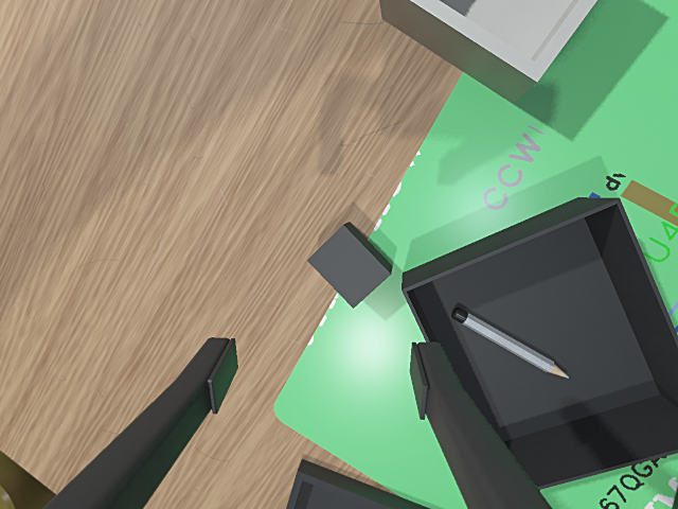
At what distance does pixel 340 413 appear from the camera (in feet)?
0.978

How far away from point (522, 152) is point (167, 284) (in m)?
0.282

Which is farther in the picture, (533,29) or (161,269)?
(161,269)

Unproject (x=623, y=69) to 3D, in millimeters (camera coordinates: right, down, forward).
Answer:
(173, -112, 229)

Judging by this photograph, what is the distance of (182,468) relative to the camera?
334 mm

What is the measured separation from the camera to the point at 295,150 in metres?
0.273

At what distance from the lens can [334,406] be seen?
298 mm

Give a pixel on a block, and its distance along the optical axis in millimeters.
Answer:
(351, 264), 248 millimeters

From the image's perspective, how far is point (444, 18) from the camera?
0.653ft

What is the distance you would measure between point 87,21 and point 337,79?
0.653 ft

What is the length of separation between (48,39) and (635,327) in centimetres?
47.1

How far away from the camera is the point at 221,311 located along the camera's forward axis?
30.3 cm

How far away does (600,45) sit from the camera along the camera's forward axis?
229 mm

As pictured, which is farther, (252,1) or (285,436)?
(285,436)

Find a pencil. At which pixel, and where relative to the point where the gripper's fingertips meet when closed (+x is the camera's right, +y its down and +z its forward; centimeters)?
(506, 341), offset (12.0, 2.3, 11.8)

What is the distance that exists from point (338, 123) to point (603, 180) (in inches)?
6.94

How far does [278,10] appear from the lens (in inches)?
10.22

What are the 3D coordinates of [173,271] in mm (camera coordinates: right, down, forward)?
(-134, 14, 305)

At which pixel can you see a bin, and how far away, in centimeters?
(569, 320), 25.4 centimeters

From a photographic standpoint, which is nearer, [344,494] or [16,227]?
[344,494]
